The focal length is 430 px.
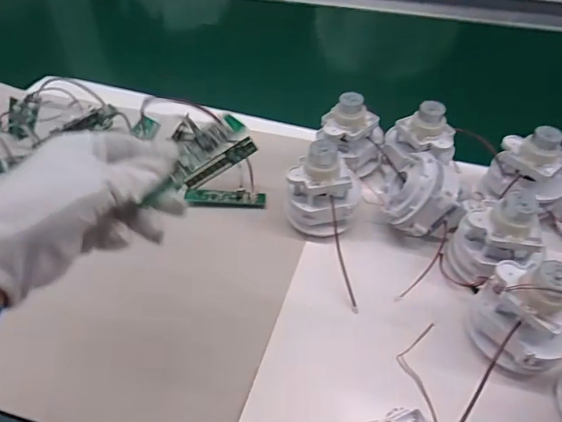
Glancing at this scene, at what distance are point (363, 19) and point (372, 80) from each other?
10.98 inches

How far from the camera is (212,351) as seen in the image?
34.3 centimetres

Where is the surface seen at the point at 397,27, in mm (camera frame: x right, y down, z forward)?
(502, -795, 1859)

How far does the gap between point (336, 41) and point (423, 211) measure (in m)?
1.821

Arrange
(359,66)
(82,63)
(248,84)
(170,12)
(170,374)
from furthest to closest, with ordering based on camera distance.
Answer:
(359,66) → (248,84) → (170,12) → (82,63) → (170,374)

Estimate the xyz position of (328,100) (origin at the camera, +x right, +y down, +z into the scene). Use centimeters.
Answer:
(22.4, -51.8, 201.1)

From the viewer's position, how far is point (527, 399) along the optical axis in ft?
1.003

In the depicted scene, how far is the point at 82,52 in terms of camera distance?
3.708 feet

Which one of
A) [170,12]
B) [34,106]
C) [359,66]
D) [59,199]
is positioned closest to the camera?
[59,199]

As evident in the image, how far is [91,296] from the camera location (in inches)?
12.59

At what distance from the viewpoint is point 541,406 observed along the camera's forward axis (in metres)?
0.303

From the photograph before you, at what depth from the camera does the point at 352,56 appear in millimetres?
2024

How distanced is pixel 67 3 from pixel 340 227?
0.989m

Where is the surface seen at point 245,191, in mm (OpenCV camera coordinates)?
(-37, -20, 441)

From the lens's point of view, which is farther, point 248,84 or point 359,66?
point 359,66

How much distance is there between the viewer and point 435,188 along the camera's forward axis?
369 millimetres

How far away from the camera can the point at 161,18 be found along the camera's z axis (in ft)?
4.444

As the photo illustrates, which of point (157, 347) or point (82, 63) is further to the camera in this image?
point (82, 63)

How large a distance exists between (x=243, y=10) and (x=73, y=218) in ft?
4.857

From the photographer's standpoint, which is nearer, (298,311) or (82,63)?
(298,311)

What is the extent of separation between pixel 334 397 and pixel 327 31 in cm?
193.8

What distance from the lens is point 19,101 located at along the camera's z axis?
0.553 metres

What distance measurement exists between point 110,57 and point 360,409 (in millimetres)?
1213
